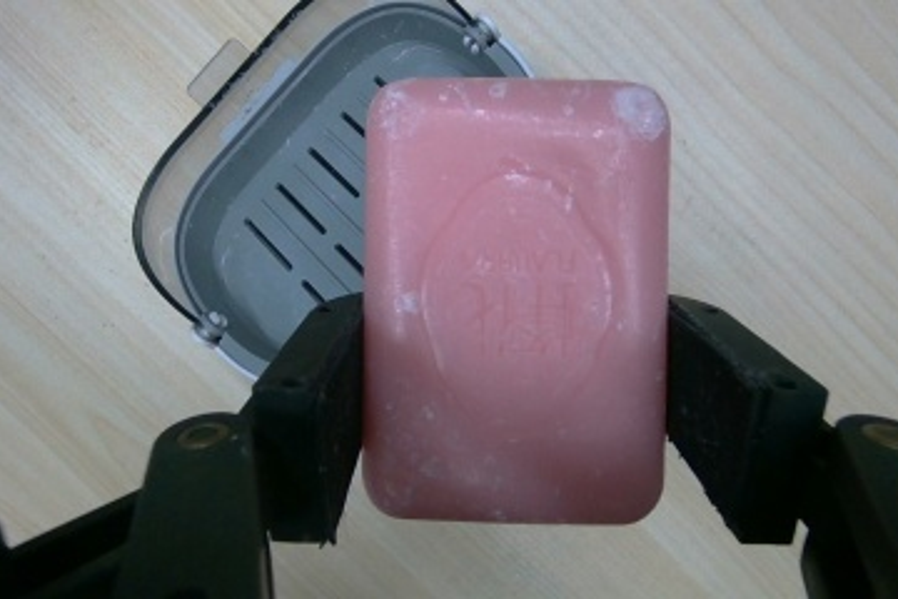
Input: How far off is the pink soap bar from whoever took this picture?
Output: 8.6 cm
Input: Teleop here, how wide is the pink soap bar so I can set the jaws?
Output: 4.9 cm
Input: Need the pink soap bar's length.
Output: 7.0 cm
Input: Estimate how far the pink soap bar at [515, 280] lies from the soap dish at [248, 223] in the physical scene.
Output: 13.2 cm
